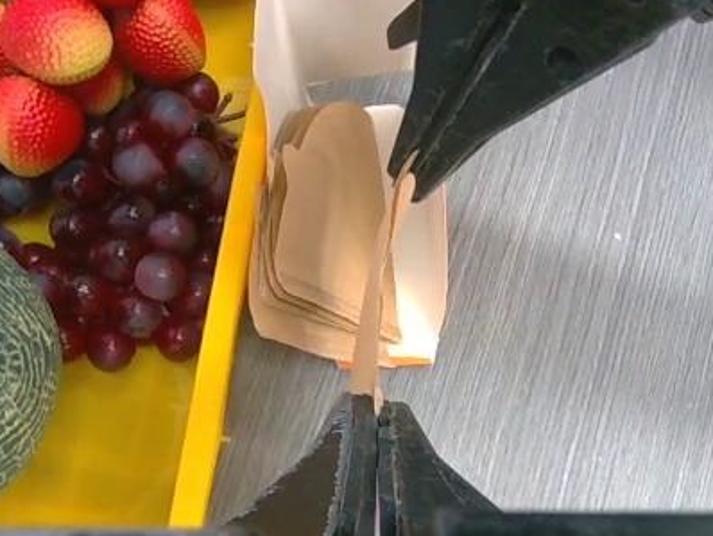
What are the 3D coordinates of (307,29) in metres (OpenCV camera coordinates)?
(-0.020, -0.100, 0.307)

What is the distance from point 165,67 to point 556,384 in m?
0.228

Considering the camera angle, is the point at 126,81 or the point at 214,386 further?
the point at 126,81

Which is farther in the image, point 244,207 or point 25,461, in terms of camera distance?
point 244,207

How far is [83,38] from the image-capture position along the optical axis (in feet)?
0.902

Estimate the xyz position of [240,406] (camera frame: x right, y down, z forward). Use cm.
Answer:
(-5.5, 6.6, 33.3)

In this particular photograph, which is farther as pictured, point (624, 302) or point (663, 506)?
point (624, 302)

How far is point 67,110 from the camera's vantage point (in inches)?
11.49

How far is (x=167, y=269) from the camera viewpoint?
291 millimetres

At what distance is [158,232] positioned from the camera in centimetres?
30.0

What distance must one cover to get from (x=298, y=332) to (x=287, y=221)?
0.040 meters

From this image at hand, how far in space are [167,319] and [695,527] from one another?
11.49 inches

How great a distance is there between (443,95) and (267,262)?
0.333 feet

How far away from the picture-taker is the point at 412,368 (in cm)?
33.8

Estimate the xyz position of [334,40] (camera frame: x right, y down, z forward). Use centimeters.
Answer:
(-0.9, -9.9, 31.9)

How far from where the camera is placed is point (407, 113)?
18.0 centimetres

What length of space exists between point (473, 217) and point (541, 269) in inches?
1.71

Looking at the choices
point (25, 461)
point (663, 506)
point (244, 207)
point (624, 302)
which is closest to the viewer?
point (25, 461)

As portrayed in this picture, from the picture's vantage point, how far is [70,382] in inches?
13.07

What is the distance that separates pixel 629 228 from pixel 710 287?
50 mm

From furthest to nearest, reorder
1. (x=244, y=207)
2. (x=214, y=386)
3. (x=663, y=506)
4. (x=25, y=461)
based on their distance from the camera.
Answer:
(x=663, y=506) → (x=244, y=207) → (x=214, y=386) → (x=25, y=461)

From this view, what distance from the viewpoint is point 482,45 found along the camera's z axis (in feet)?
0.489

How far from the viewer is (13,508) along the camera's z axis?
314 mm
